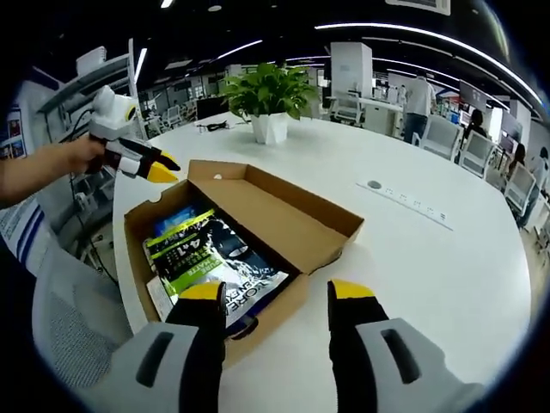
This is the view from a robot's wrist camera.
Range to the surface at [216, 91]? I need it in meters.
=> Roughly 5.68 meters.
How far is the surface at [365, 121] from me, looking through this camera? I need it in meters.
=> Roughly 2.58 meters.
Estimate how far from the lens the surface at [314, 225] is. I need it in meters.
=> Roughly 0.29 meters.
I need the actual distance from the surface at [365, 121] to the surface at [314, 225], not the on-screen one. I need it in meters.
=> Roughly 3.06 meters.
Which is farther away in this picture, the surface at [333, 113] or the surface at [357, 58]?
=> The surface at [357, 58].
